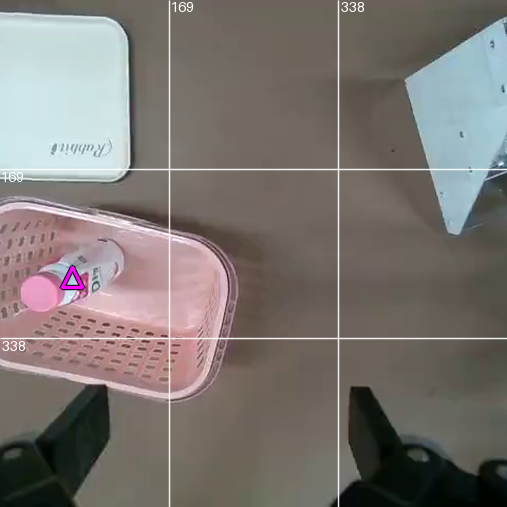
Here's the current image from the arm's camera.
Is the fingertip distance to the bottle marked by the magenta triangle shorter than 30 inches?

Yes.

